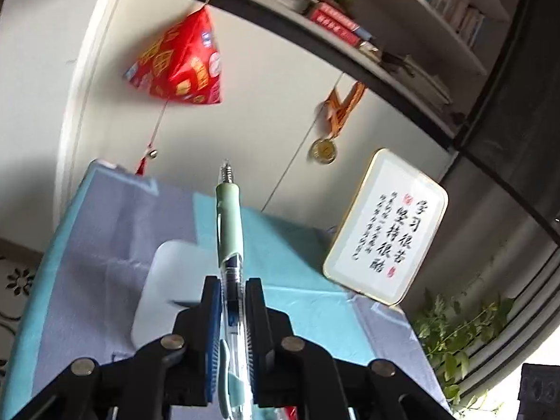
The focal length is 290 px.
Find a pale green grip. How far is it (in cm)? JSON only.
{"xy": [228, 195], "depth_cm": 14.1}
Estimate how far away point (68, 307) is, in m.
0.232
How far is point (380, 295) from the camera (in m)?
0.467
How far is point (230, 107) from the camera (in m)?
0.618
